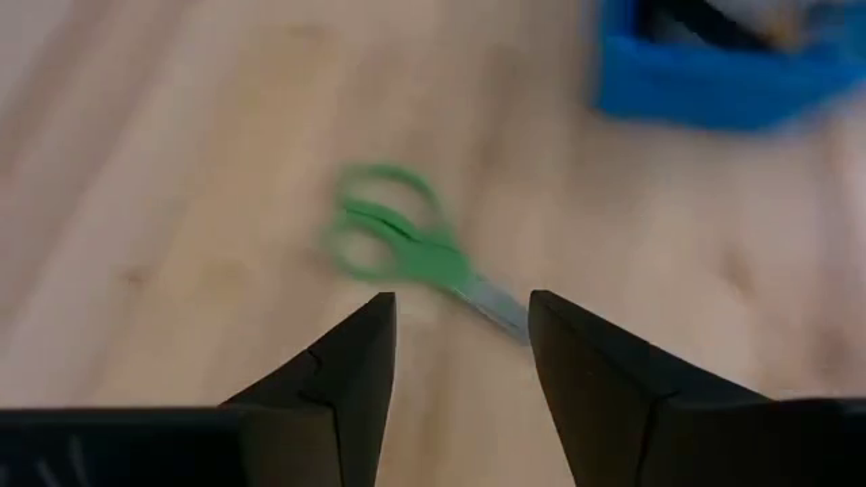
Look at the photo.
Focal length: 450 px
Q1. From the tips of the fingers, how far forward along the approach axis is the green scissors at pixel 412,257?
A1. 8.5 centimetres

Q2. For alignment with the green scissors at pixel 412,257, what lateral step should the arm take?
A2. 1.9 centimetres to the left

